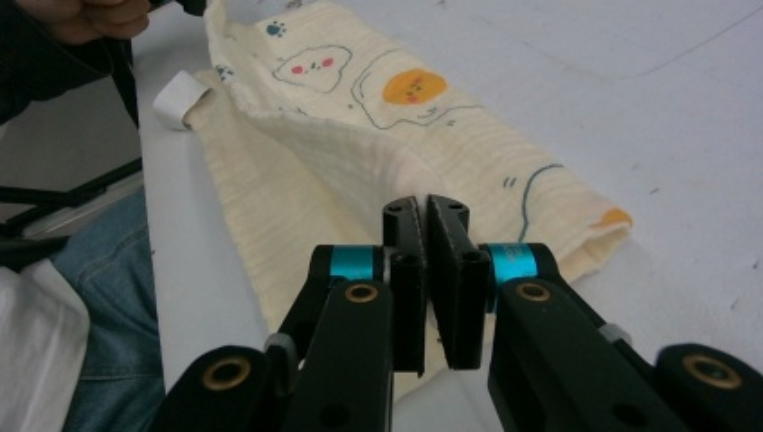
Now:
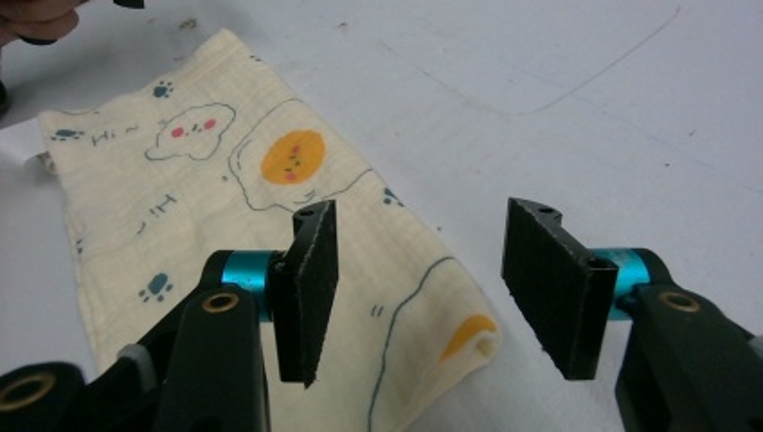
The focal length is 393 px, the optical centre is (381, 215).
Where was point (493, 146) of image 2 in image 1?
[597, 105]
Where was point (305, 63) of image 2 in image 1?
[407, 36]
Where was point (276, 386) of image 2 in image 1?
hidden
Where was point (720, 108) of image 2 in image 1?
out of view
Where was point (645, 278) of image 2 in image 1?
on the gripper
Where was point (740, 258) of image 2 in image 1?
out of view
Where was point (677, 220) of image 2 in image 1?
out of view
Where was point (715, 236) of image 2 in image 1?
out of view
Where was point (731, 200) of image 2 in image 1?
out of view
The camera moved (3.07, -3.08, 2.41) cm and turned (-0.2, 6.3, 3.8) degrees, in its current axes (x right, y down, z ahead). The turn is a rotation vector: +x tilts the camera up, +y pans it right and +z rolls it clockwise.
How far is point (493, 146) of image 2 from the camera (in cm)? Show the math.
In image 1: (597, 105)
Lens distortion: small
With the camera's turn undone = (597, 105) rotated by (0.2, -6.3, -3.8) degrees = (537, 97)
Parallax in y = 97 - 146 = -49 px
Pixels from centre = 97 - 215 = -118 px
Depth = (focal length × move down - pixels from centre × move ahead) / parallax = (393 × (-3.08) - (-118) × 2.41) / (-49) = (-1210.44 - (-284.38)) / (-49) = -926.06 / (-49) = 18.9 cm
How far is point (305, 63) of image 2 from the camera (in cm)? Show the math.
In image 1: (407, 36)
Lens distortion: small
With the camera's turn undone = (407, 36) rotated by (0.2, -6.3, -3.8) degrees = (352, 34)
Parallax in x = 352 - 305 = 47 px
Pixels from centre = 352 - 381 = -29 px
Depth = (focal length × move right - pixels from centre × move ahead) / parallax = (393 × 3.07 - (-29) × 2.41) / 47 = (1206.51 - (-69.89)) / 47 = 1276.4 / 47 = 27.2 cm
